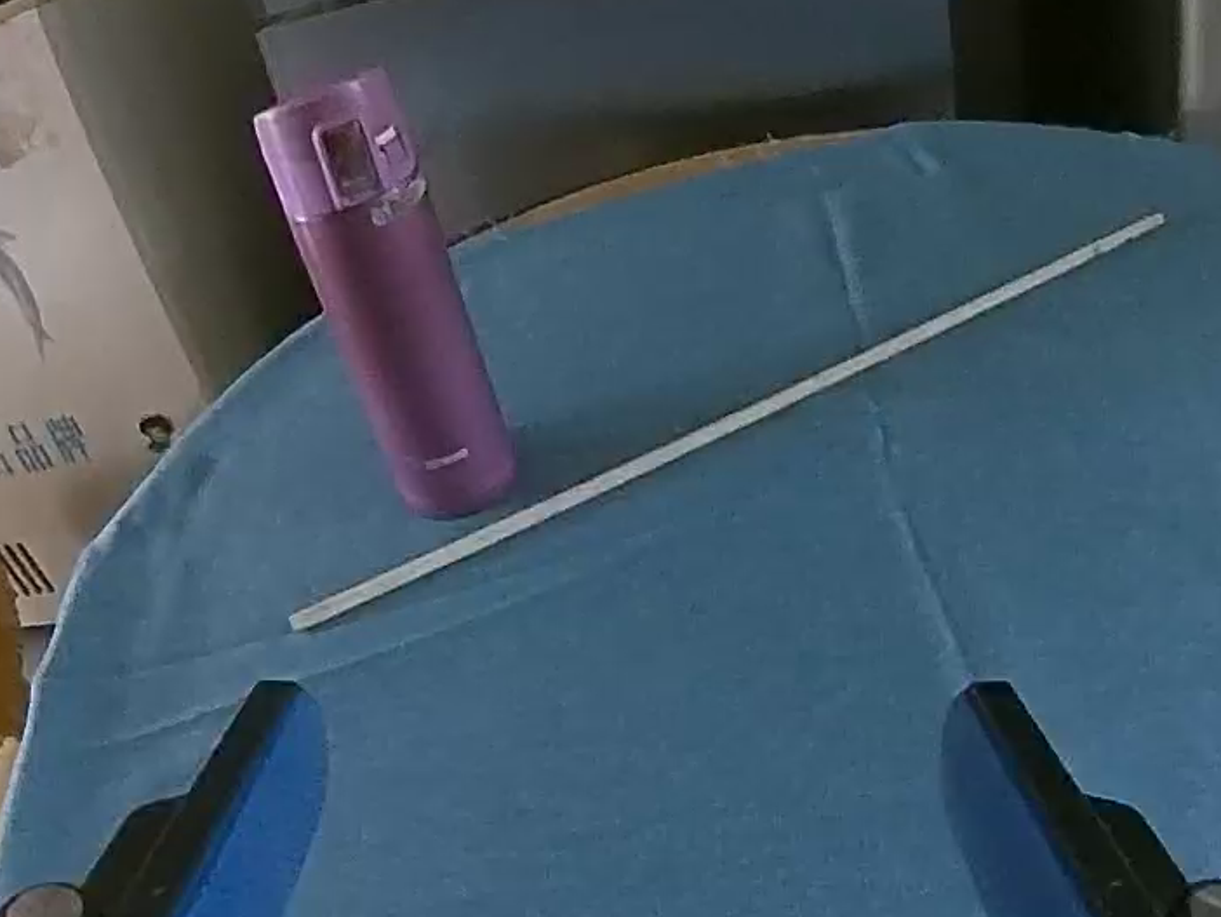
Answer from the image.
Prompt: Suppose a toy car drives from the purple flask straight to the photo's left side. Does it have to cross the middle of the photo?
A) no
B) yes
Response: A)

Prompt: Is the purple flask closer to the image's right edge than to its left edge?
A) yes
B) no
Response: B)

